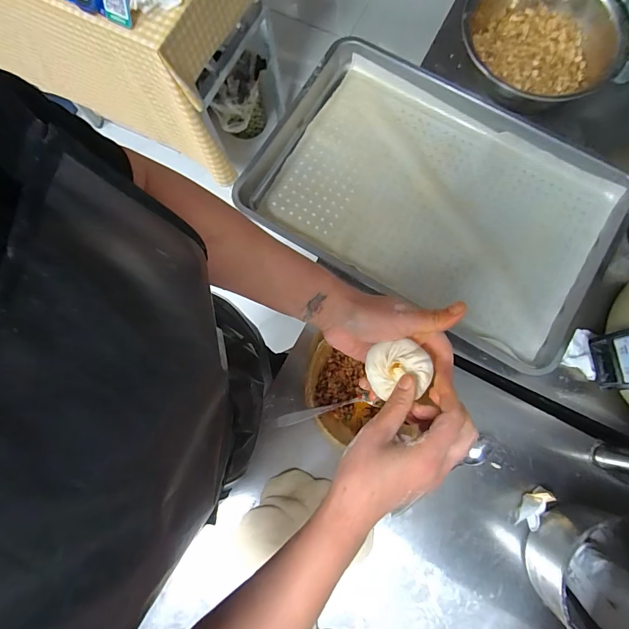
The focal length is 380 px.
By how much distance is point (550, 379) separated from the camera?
59.6cm

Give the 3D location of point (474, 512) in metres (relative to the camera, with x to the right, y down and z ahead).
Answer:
(0.247, 0.304, 0.556)

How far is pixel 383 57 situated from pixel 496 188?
315 millimetres

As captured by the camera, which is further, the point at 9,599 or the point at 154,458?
the point at 154,458

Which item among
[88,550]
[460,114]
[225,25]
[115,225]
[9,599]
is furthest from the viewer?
[225,25]

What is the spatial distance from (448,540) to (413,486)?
13.82 inches

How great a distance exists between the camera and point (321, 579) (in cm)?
28.6

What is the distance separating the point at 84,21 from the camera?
94.6cm

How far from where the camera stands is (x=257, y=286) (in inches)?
14.73

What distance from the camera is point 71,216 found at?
0.22 metres

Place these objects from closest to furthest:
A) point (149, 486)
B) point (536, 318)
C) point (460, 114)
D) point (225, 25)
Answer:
point (149, 486) → point (536, 318) → point (460, 114) → point (225, 25)

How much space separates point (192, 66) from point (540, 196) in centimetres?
90.5

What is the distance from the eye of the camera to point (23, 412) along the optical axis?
6.74 inches

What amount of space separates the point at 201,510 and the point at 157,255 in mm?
185

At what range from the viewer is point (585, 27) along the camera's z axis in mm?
682

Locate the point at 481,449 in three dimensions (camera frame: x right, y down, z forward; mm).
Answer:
(252, 203, 549)

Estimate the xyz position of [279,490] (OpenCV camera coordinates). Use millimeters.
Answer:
(-52, 272, 571)

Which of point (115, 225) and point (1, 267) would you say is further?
point (115, 225)

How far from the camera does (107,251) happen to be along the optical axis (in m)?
0.23

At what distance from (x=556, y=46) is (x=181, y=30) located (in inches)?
31.74

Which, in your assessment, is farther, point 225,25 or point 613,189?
point 225,25

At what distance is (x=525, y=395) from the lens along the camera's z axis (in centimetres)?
59.4

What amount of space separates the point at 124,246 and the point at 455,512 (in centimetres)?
57.4
